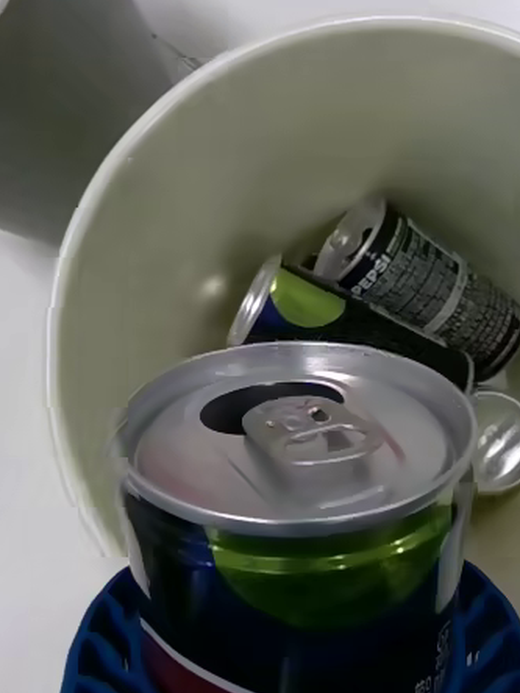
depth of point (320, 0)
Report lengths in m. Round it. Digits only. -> 0.44
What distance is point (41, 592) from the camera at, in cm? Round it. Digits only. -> 43
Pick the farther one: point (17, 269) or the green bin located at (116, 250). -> point (17, 269)
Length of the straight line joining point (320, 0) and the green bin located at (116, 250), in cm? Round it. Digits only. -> 32
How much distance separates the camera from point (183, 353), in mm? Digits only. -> 291
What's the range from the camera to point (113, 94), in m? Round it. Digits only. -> 0.32
